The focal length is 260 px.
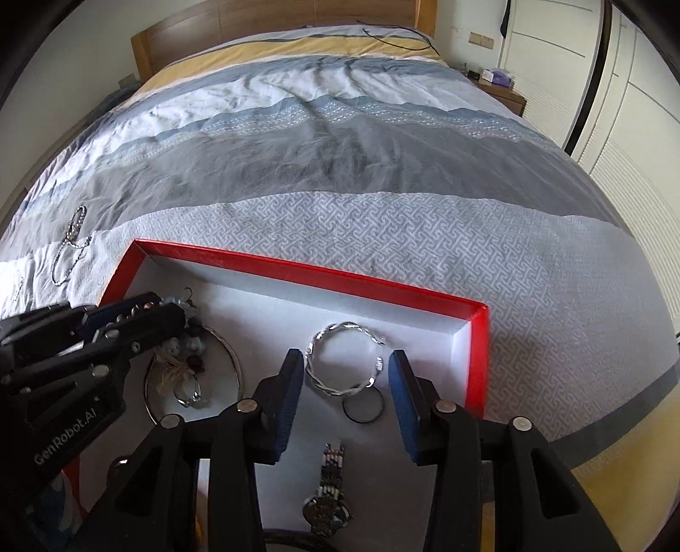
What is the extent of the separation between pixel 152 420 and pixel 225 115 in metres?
0.42

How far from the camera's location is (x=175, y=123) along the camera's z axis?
33.8 cm

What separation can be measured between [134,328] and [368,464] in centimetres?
12.9

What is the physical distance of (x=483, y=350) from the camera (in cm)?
9.4

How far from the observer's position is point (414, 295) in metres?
0.11

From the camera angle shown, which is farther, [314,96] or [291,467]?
[314,96]

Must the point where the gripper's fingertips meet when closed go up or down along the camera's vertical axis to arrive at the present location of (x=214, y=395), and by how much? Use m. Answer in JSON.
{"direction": "down", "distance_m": 0.019}

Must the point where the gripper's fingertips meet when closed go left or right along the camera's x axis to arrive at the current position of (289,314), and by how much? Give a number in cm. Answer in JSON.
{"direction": "left", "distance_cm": 3.1}

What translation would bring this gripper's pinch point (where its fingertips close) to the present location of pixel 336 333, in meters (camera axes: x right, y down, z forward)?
(-0.006, -0.014, 0.004)

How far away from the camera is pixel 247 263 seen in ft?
0.39

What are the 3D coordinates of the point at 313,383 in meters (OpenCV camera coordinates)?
(-0.016, 0.046, 0.122)

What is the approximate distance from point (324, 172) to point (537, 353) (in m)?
0.20

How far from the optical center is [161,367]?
121mm

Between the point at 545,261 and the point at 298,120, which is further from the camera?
the point at 298,120

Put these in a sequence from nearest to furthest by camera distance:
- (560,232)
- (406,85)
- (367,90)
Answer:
(560,232), (367,90), (406,85)

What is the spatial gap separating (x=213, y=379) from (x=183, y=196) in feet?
0.56

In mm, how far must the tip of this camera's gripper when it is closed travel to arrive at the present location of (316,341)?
19

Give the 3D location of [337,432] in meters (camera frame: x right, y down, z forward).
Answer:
(-0.004, 0.067, 0.110)

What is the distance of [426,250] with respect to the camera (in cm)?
15.6

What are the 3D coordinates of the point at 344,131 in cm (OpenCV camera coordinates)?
(-0.1, -16.9, 24.3)

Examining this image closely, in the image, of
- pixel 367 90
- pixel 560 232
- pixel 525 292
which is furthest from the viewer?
pixel 367 90

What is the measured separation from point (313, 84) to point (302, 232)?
41.8 centimetres

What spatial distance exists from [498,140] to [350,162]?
0.22 meters

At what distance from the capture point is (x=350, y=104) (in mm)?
297

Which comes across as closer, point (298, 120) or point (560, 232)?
point (560, 232)

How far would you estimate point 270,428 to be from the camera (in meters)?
0.07

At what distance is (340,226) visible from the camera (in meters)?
0.17
